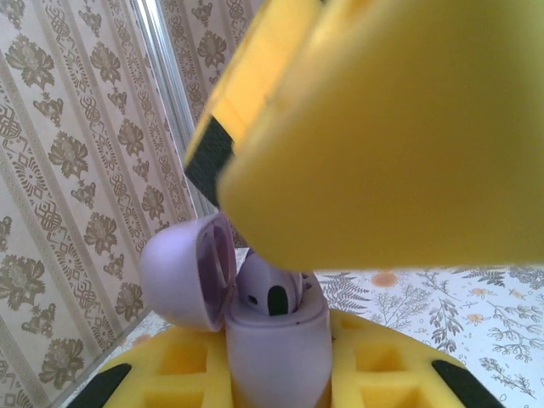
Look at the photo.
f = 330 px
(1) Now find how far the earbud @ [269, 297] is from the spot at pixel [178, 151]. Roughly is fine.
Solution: roughly 75 cm
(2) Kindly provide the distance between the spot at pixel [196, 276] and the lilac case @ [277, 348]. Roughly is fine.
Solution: roughly 2 cm
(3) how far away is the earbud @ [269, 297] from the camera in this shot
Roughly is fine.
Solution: roughly 6 cm
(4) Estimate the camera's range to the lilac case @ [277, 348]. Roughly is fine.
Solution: roughly 5 cm
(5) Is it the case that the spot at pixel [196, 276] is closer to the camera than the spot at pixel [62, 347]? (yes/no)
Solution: yes
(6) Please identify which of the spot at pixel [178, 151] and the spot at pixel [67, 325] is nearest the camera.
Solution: the spot at pixel [67, 325]
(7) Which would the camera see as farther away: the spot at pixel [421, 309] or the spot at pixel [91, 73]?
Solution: the spot at pixel [91, 73]
